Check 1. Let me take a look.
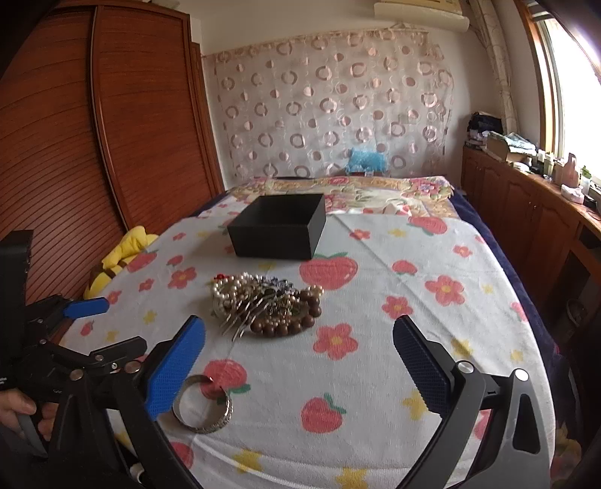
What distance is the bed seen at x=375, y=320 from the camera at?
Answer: 22.7 cm
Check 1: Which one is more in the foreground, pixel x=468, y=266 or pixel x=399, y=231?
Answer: pixel x=468, y=266
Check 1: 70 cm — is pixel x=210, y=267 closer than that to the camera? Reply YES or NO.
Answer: YES
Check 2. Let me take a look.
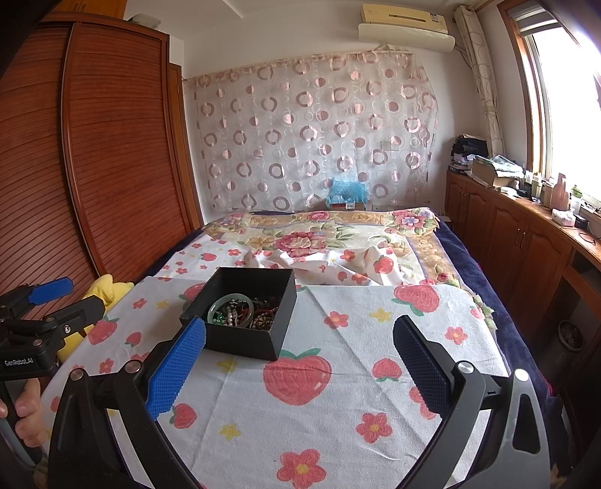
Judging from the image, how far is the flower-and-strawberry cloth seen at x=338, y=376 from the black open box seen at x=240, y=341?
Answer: 11.9 cm
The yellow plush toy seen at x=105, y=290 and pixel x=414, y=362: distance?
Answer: 75.0 cm
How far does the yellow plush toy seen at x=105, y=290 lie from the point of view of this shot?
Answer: 49.8 cm
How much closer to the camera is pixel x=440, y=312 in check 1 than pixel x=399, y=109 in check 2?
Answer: 133.3 cm
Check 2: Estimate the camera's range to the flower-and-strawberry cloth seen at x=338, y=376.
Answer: 23.2 cm
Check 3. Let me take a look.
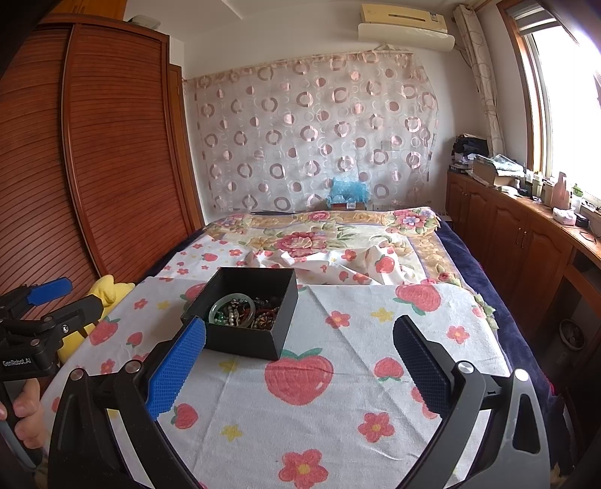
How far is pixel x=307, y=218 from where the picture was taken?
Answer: 140.6 cm
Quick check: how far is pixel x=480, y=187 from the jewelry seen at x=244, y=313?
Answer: 174.5 cm
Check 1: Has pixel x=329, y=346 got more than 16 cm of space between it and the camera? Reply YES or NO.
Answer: YES
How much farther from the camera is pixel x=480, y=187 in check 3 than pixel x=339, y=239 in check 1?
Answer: 87.0 cm
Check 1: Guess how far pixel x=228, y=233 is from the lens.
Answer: 43.6 cm
